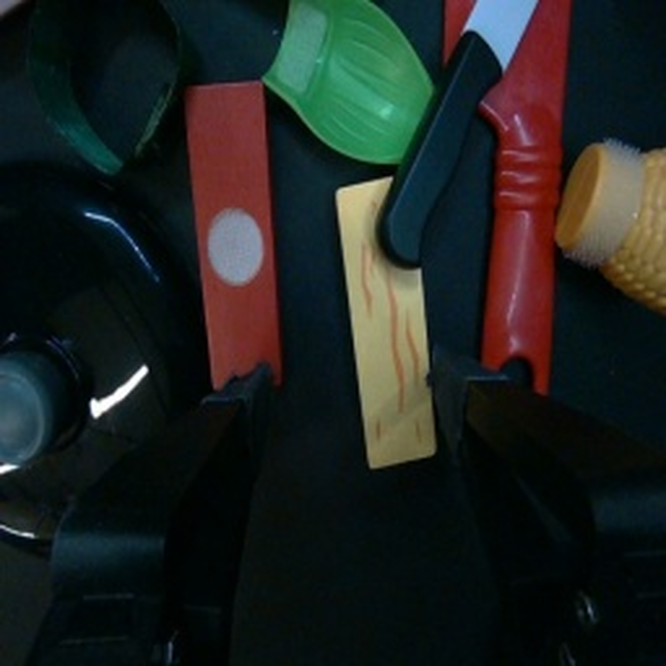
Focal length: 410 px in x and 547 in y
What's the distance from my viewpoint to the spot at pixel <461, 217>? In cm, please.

The depth is 14.2 centimeters.

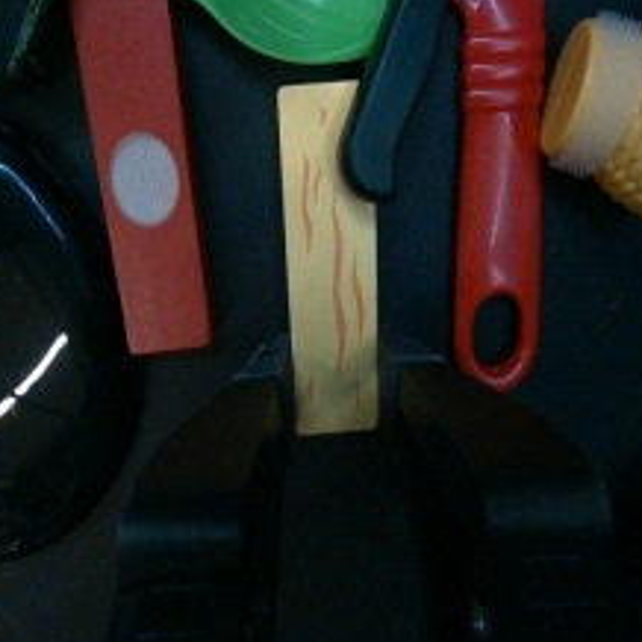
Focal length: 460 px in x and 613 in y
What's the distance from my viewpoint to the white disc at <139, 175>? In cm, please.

The depth is 11.9 centimeters.

